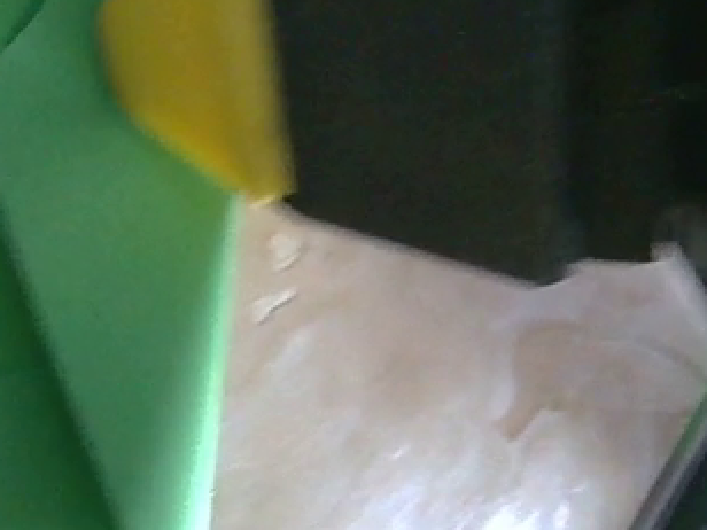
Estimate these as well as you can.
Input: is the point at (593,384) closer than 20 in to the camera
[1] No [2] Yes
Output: 2
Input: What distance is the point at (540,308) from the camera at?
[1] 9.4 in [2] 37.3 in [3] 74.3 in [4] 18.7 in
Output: 1
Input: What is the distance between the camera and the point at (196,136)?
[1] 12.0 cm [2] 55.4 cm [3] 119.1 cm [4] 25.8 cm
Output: 1
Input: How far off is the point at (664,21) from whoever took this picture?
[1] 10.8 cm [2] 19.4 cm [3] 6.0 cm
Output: 1
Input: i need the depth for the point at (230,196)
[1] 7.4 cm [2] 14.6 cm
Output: 2
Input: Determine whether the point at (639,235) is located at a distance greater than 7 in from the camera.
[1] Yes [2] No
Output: 2
